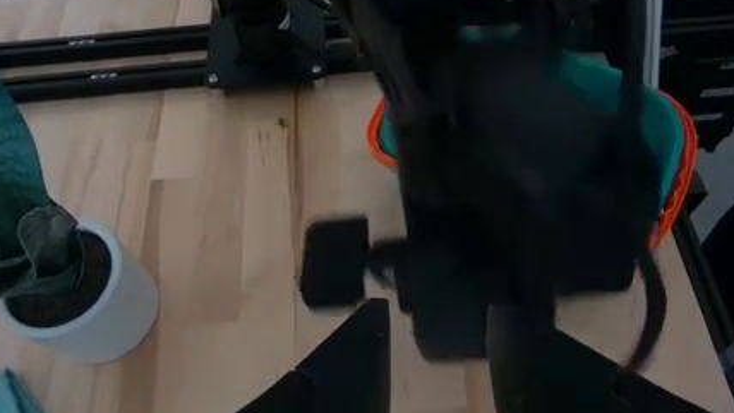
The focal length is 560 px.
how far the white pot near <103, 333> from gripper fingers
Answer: That's about 386 millimetres.
